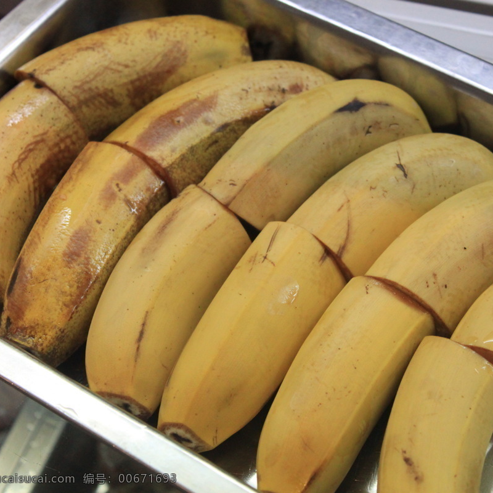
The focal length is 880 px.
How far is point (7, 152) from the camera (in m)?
0.407
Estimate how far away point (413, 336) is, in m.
0.345
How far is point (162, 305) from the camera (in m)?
0.364
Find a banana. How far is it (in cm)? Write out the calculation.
Position in the image: (306, 275)
Endpoints: (161, 429), (442, 134)
Size in the image = √((442 − 161)² + (429 − 134)²) = 407 px
Physical size ≈ 16.5 cm
Distance from the camera = focal length × physical size ÷ size in the image = 880 × 16.5 ÷ 407 = 35.7 cm
